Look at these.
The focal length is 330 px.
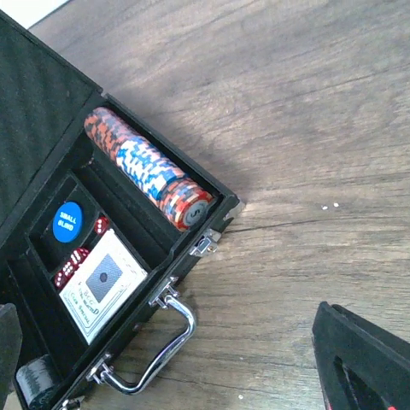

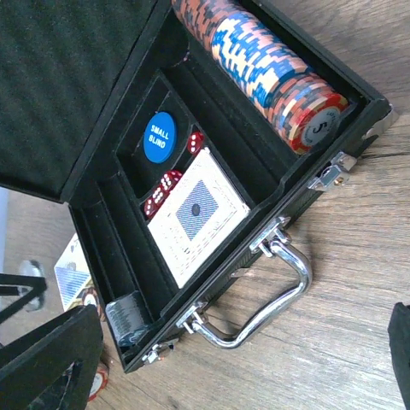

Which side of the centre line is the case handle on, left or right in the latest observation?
Right.
